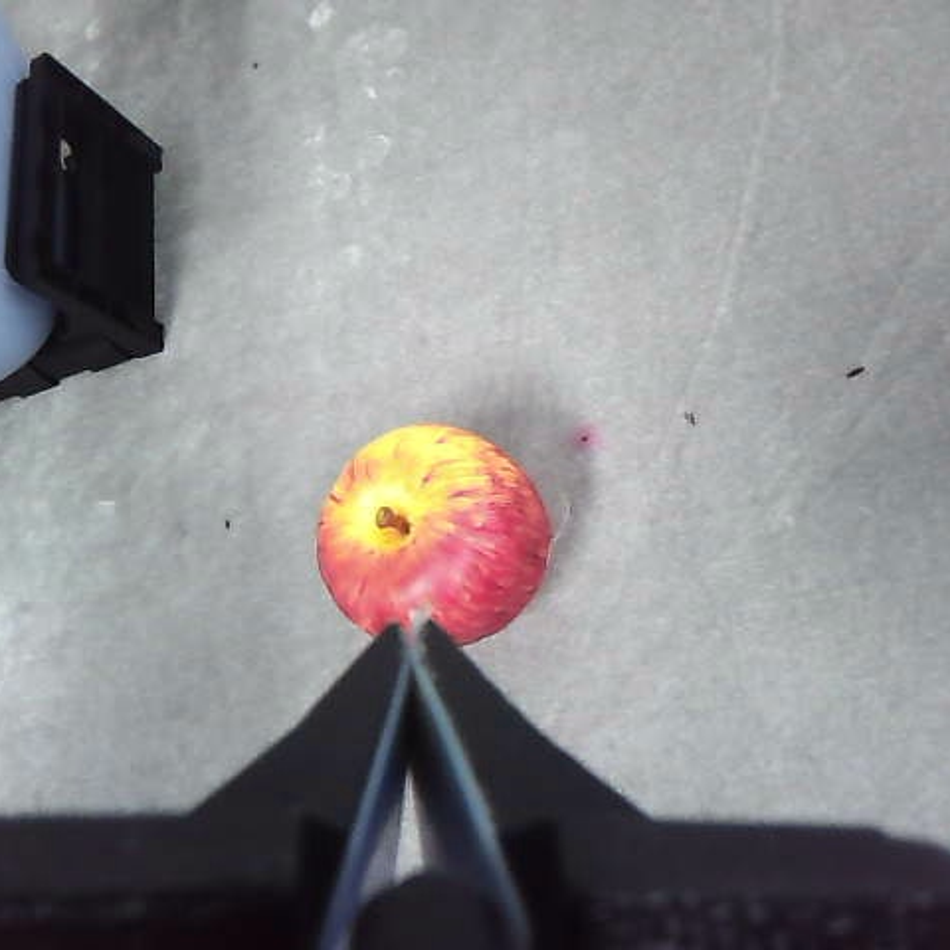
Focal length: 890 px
Question: Give the horizontal offset in the image from the fingertips to the apple. I need it in millimeters. Digits only. Count right as positive.
Answer: +6

Question: Determine the axial distance between the fingertips and the apple. I need it in millimeters. Digits only.
Answer: 133

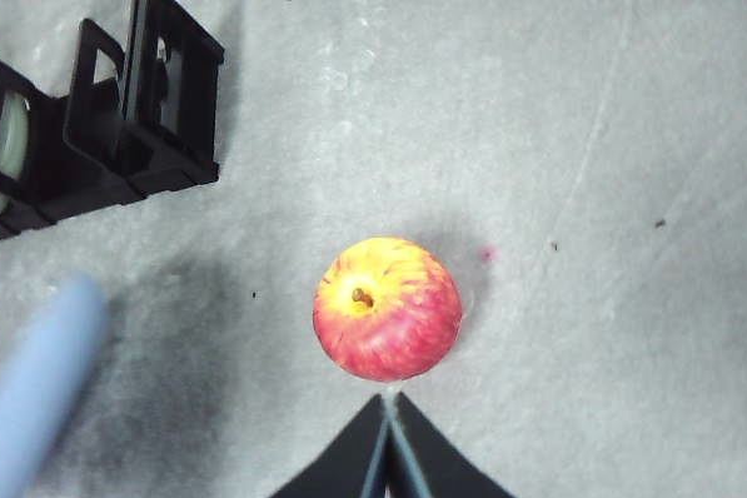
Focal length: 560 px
Question: Give the horizontal offset in the image from the fingertips to the apple. I need it in millimeters. Digits only. Use signs: + is right.
Answer: -1

Question: Determine the axial distance between the fingertips and the apple. I need it in millimeters. Digits only.
Answer: 135

